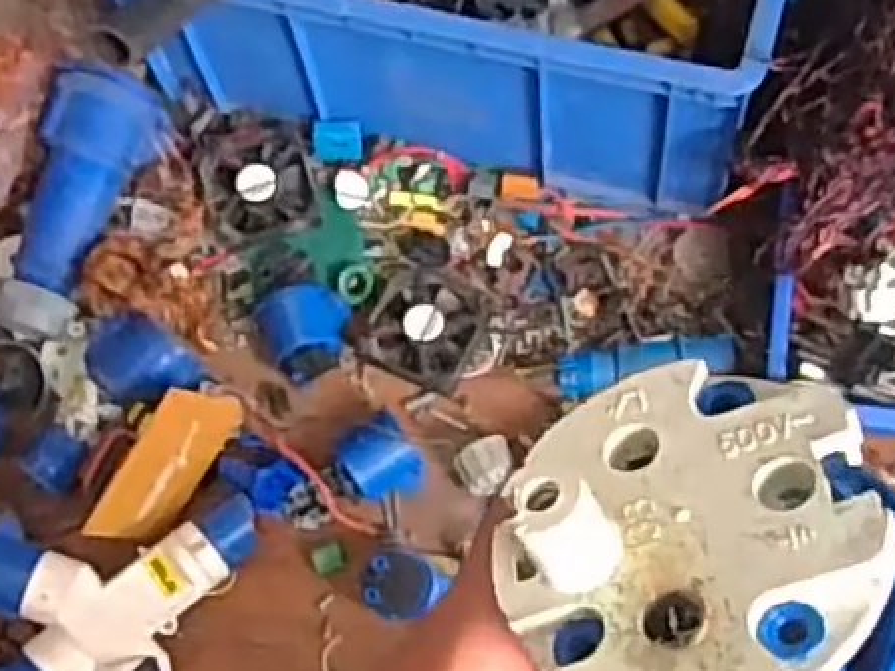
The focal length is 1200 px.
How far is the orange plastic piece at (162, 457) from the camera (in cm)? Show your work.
Edges: (215, 390), (111, 541)
True size ≈ 12.9 cm
Size in the image = √((215 - 111)² + (541 - 390)²) = 183 px
Depth = focal length · true size / size in the image = 1200 · 12.9 / 183 = 84.6 cm
